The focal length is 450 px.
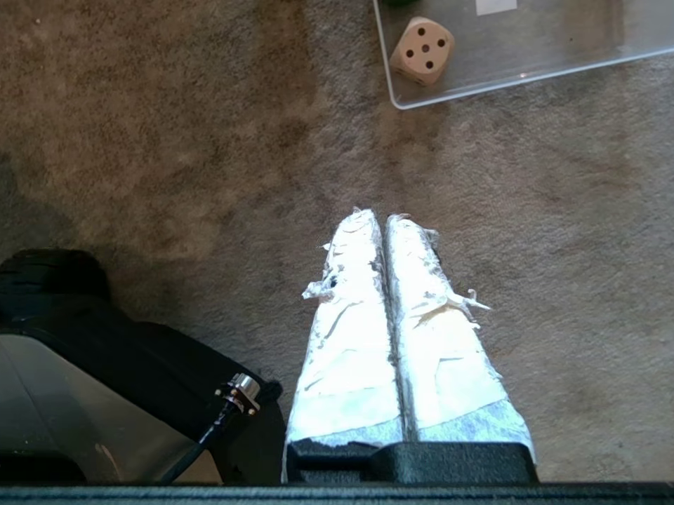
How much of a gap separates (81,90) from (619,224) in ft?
2.045

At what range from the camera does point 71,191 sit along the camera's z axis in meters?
0.528

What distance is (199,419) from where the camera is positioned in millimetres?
319

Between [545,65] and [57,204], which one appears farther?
[57,204]

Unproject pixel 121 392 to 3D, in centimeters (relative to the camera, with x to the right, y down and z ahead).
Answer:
(-14.5, 9.4, 30.2)

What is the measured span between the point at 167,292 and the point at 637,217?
0.559m

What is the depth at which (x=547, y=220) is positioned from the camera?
1.677 feet

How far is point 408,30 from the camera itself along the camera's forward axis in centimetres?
42.4

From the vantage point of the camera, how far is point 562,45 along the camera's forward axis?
46.6cm

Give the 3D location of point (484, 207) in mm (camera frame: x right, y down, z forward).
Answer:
(167, -51, 510)

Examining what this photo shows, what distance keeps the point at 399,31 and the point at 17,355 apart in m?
0.439

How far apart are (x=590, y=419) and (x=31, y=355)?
2.007 ft

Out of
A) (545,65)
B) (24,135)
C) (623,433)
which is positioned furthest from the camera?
(623,433)

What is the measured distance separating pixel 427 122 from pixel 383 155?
0.192ft

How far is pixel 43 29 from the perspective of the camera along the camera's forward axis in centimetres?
48.7

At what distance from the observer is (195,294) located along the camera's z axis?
55.1 centimetres

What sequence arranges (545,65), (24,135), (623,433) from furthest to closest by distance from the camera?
(623,433), (24,135), (545,65)

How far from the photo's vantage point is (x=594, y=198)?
50.3cm

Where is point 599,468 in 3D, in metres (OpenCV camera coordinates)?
(0.349, 0.287, 0.588)

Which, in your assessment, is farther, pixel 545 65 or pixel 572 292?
pixel 572 292

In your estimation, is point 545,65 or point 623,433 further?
point 623,433

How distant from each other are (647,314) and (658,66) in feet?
0.922

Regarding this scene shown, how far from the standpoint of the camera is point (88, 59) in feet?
1.615
